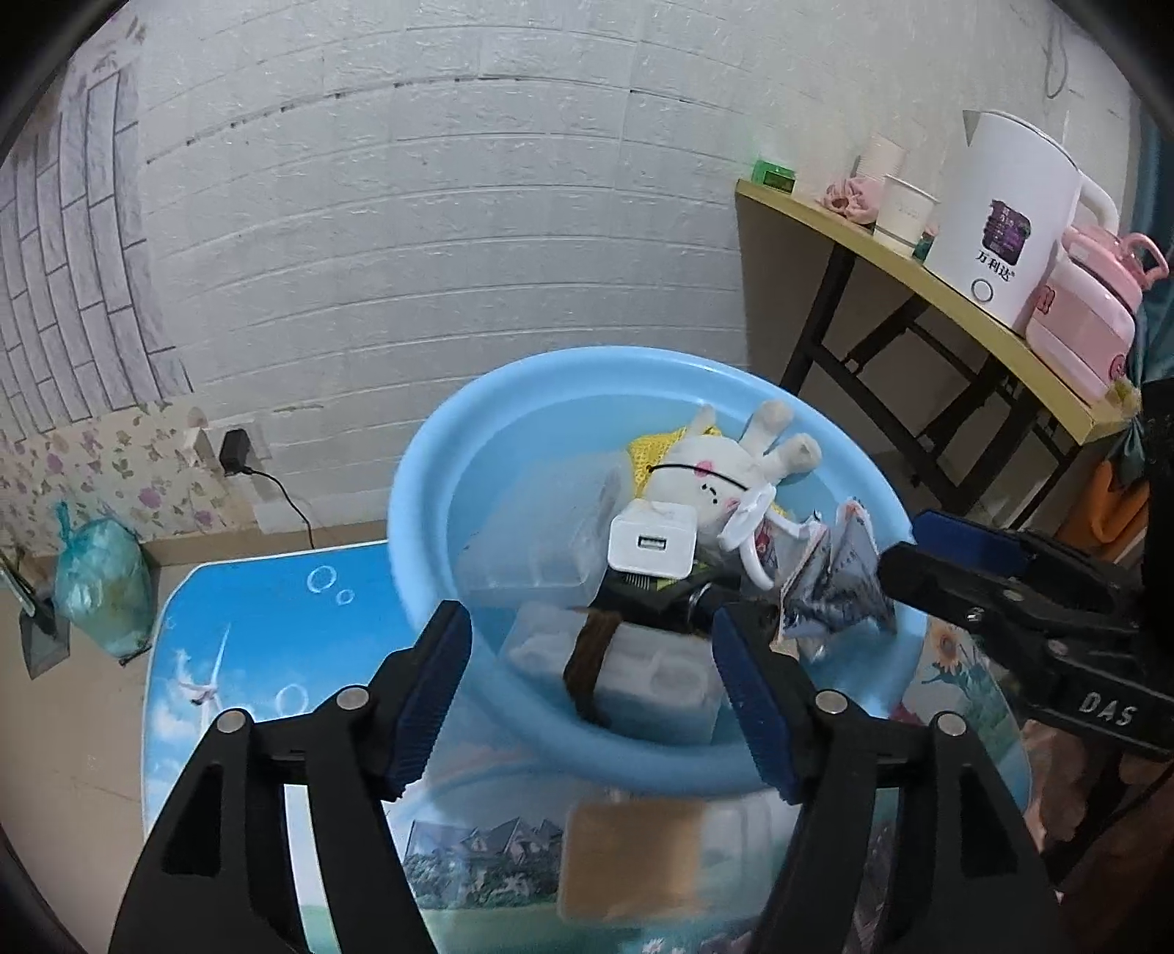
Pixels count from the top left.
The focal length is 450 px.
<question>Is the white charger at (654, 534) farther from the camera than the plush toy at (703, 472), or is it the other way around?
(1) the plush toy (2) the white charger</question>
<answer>(1)</answer>
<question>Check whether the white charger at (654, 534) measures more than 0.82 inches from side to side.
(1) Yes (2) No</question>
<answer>(1)</answer>
